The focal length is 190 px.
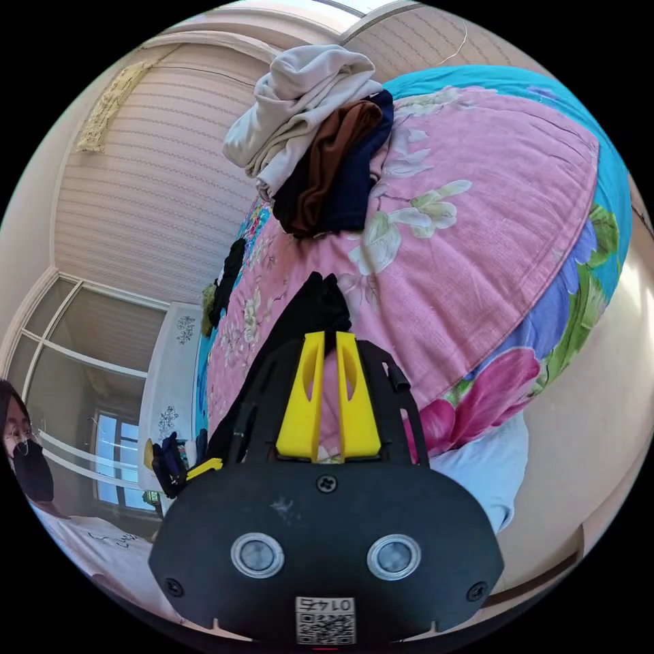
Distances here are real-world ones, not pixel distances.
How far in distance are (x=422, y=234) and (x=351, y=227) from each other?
0.11 metres

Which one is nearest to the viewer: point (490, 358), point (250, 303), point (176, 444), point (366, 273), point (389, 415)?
point (389, 415)

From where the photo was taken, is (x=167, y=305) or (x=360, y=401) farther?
(x=167, y=305)

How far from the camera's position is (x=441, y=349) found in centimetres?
14.3

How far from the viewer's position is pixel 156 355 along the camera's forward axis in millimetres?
1315

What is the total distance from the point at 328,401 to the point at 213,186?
1957mm

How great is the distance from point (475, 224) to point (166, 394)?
188.0 centimetres

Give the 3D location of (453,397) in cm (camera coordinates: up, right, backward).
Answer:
(-5.7, 11.1, -14.2)

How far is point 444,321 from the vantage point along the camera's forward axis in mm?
143

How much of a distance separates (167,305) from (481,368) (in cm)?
259.3

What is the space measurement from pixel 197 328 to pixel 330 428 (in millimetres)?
2110

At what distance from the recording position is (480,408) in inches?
5.00

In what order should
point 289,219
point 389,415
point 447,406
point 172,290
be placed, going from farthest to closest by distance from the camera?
point 172,290, point 289,219, point 447,406, point 389,415

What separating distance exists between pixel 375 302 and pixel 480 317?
10.8cm

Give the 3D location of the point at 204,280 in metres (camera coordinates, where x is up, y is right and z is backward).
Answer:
(0.587, -1.362, -1.817)

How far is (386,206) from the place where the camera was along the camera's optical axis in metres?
0.20

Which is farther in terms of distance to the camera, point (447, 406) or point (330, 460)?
point (330, 460)

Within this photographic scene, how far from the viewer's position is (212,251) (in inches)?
64.40

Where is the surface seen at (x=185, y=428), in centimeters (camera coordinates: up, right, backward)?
(-72.5, -109.0, -111.9)

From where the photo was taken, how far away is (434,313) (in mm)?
150

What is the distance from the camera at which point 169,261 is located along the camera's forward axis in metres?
1.48

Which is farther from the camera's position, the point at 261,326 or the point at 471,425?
the point at 261,326

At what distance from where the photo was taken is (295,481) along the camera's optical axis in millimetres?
44
